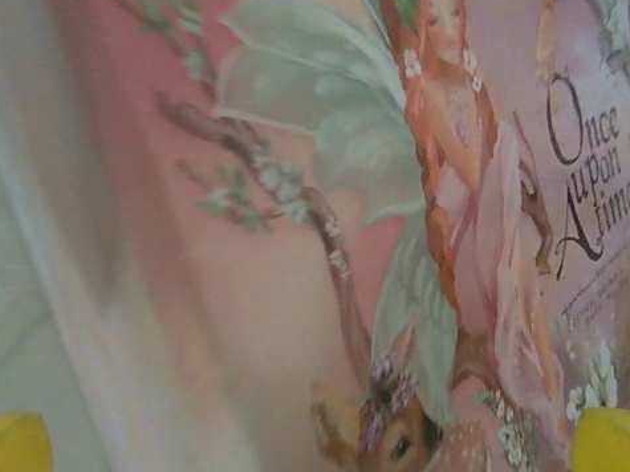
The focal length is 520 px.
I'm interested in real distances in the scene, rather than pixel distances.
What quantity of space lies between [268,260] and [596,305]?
0.419ft

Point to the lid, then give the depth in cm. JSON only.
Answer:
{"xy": [326, 226], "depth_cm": 8.6}

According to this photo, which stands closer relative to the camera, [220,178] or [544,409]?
[220,178]

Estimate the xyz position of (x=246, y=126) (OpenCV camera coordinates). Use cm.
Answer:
(-1.0, -1.6, 7.7)

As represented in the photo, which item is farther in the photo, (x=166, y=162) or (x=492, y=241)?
(x=492, y=241)

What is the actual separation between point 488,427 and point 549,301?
43 mm

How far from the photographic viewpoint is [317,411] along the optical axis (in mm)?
84

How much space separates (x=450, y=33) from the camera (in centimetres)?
11.4

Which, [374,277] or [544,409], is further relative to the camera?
[544,409]

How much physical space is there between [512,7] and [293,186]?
9.1 cm

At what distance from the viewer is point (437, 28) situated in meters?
0.111

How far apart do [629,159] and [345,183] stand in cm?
14.8

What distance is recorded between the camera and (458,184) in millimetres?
113

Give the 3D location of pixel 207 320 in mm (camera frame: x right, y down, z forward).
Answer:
(-15, 12, 72)

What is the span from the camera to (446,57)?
11.2cm

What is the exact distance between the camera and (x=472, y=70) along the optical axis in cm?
12.0

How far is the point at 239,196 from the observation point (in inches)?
2.99

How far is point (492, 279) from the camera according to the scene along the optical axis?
4.76 inches
